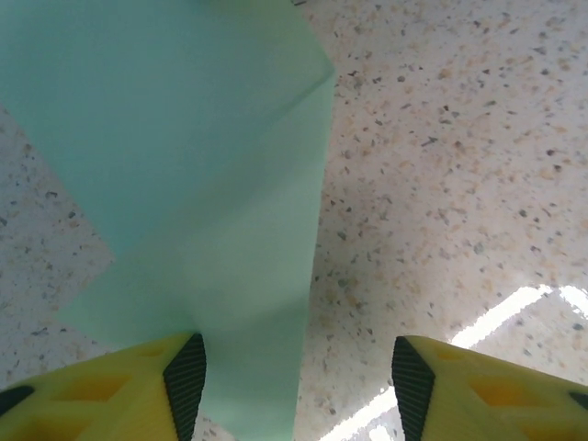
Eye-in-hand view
1. Please determine how far apart pixel (56, 312) and pixel (391, 23) are.
(A) 15.6 centimetres
(B) 9.9 centimetres
A
2. How far is pixel (391, 23) from me, looking through this camera?
(A) 11.8 centimetres
(B) 19.0 centimetres
A
3. the depth at pixel (222, 287)?
(A) 12.4 centimetres
(B) 5.9 centimetres
A
